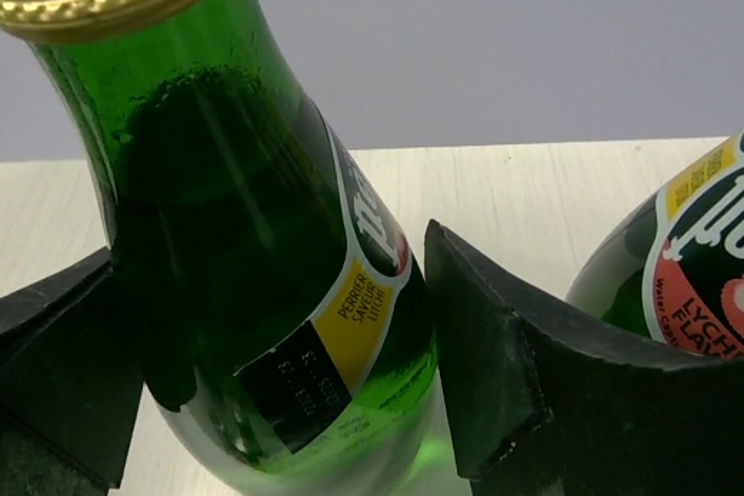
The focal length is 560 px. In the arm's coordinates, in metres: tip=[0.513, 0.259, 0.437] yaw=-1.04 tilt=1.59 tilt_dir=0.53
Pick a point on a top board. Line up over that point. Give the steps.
Top board: at (531, 186)
Where the gripper would land: (333, 352)
Error right in the image ≈ 0.086 m
Error up in the image ≈ 0.065 m
Image right, in the arm's axes = (cos(yaw), sin(yaw)) = (cos(-1.04), sin(-1.04)) = (0.506, -0.862)
Image up, in the arm's axes = (-sin(yaw), cos(yaw)) = (0.862, 0.506)
Move = error right × image right + error up × image up = 0.086 × (0.506, -0.862) + 0.065 × (0.862, 0.506) = (0.100, -0.041) m
Goal = tip + move = (0.513, 0.259) + (0.100, -0.041) = (0.613, 0.218) m
Length of the move = √(0.100² + (-0.041)²) = 0.108 m
Lined up before moving (within 0.02 m)? 0.108 ≥ 0.02, so no
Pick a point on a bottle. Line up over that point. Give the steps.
Bottle: at (260, 256)
Where the gripper would land: (333, 352)
Error right in the image ≈ 0.007 m (as if seen from straight overhead; perspective puts the point's pixel left of the landing spot)
Error up in the image ≈ -0.040 m (as if seen from straight overhead; perspective puts the point's pixel above the landing spot)
Image right, in the arm's axes = (cos(yaw), sin(yaw)) = (cos(-1.04), sin(-1.04)) = (0.506, -0.862)
Image up, in the arm's axes = (-sin(yaw), cos(yaw)) = (0.862, 0.506)
Move = error right × image right + error up × image up = 0.007 × (0.506, -0.862) + (-0.040) × (0.862, 0.506) = (-0.031, -0.026) m
Goal = tip + move = (0.513, 0.259) + (-0.031, -0.026) = (0.482, 0.233) m
Length of the move = √((-0.031)² + (-0.026)²) = 0.040 m
Lined up before moving (within 0.02 m)? 0.040 ≥ 0.02, so no
